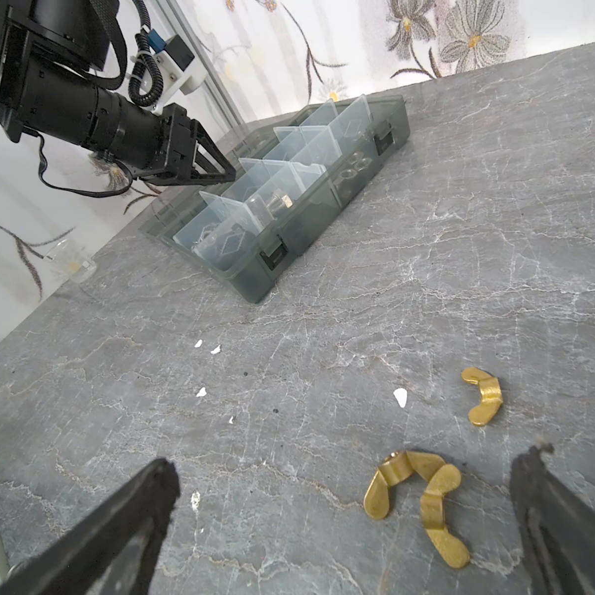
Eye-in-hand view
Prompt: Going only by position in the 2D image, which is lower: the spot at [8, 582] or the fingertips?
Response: the spot at [8, 582]

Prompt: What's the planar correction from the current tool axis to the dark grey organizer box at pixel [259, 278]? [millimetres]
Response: left: 79 mm; down: 53 mm

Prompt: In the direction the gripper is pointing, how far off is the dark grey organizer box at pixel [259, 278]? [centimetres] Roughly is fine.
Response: 24 cm

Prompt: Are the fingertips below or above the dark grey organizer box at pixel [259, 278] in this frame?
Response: below

